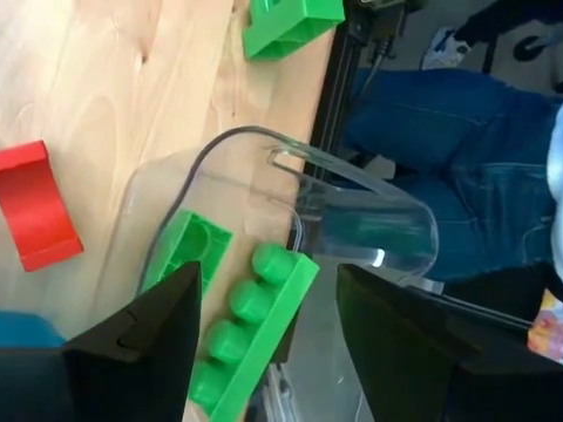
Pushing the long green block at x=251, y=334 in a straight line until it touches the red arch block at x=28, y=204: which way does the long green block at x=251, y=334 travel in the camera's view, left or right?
left
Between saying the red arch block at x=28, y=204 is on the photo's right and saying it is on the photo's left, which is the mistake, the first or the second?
the first
